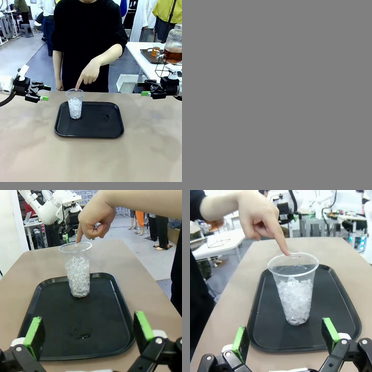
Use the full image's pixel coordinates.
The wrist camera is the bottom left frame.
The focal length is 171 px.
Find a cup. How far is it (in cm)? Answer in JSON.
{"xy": [79, 269], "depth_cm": 43.9}
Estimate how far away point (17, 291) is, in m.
0.570
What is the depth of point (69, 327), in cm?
36.9
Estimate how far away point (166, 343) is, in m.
0.087
